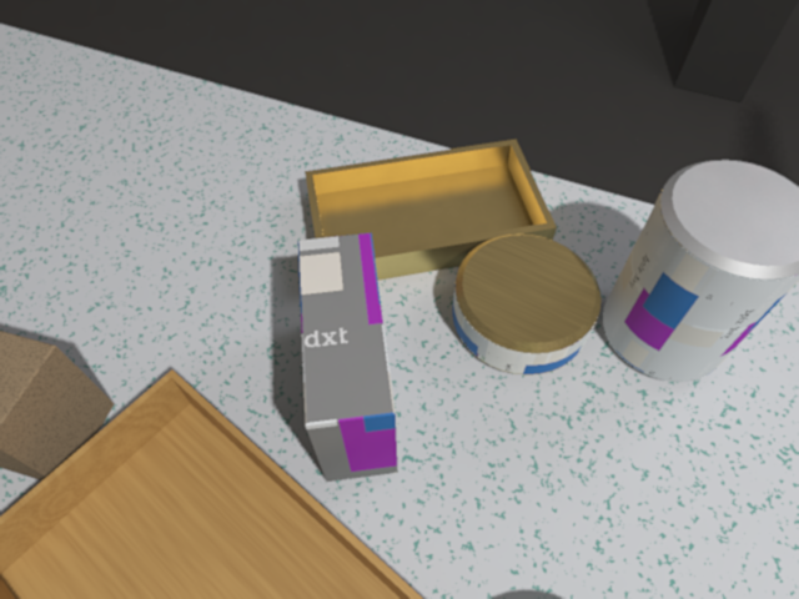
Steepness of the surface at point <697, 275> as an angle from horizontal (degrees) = 90
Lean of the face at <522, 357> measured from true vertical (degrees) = 1
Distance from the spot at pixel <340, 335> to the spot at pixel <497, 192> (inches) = 8.1
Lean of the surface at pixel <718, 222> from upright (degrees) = 90
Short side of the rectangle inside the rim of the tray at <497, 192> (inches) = 3.0
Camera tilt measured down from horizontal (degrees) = 56
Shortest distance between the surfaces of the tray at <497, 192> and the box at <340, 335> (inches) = 1.0
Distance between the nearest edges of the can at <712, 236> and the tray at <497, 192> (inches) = 2.0
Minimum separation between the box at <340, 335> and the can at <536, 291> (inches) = 1.8
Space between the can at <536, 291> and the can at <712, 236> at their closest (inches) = 0.3
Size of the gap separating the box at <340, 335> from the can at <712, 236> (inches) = 5.4
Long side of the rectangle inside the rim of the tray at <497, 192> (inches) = 5.7
